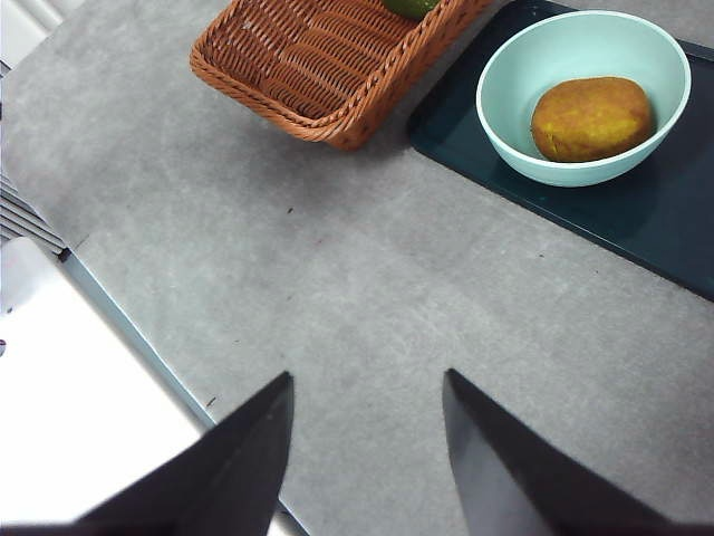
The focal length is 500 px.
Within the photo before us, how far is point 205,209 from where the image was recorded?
437mm

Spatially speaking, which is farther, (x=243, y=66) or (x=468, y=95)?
(x=243, y=66)

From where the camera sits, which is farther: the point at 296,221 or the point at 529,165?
the point at 296,221

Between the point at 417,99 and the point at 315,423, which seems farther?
the point at 417,99

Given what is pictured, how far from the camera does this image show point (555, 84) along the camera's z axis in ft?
1.16

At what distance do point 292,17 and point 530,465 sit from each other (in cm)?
48.5

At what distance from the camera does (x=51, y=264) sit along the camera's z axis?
1.539ft

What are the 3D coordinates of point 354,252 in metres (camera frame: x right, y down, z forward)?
(-0.009, -0.010, 0.374)

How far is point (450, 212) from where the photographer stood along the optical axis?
1.193ft

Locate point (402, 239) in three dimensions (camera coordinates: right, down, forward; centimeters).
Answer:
(2.6, -2.0, 36.6)

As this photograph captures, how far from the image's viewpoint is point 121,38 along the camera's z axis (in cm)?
59.1

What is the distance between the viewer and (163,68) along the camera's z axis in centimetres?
54.1

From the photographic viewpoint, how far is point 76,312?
435 mm

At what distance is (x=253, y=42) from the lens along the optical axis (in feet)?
1.52

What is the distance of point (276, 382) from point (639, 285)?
0.867ft

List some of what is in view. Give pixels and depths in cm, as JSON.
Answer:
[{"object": "orange-yellow fruit", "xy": [592, 118], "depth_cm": 30.3}]

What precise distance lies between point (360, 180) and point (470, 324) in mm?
148

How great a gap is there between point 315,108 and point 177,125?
152 mm
